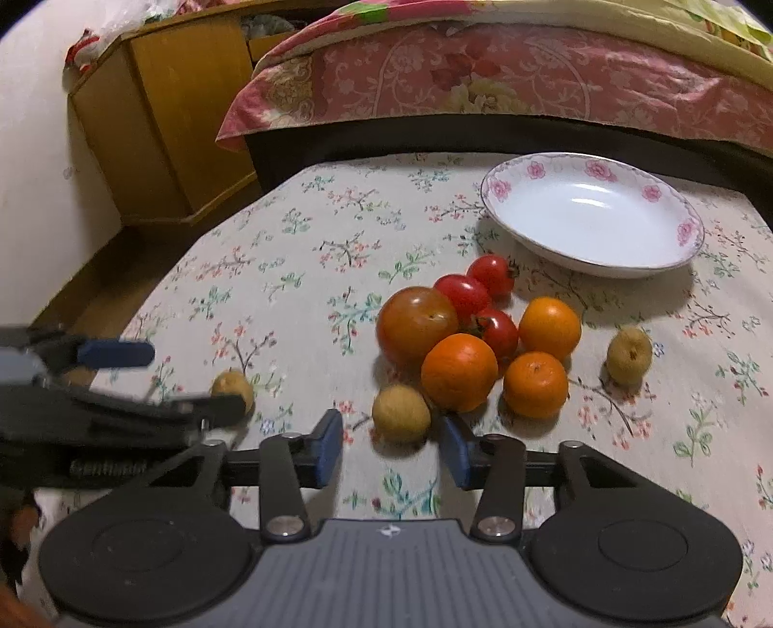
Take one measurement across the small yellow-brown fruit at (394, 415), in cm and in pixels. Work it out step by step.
Actual span ≈ 2.7 cm
Edges: (372, 419), (430, 411)
Apparent span = √((430 - 372)² + (419 - 411)²) = 59 px
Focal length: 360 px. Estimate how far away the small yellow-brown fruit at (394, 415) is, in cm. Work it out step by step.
Depth = focal length × actual span / apparent span = 360 × 2.7 / 59 = 16.5 cm
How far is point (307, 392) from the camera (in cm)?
19.2
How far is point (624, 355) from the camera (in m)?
0.148
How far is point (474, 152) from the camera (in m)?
0.366
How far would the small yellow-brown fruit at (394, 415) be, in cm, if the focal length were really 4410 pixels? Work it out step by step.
Depth = focal length × actual span / apparent span = 4410 × 2.7 / 59 = 201.8 cm
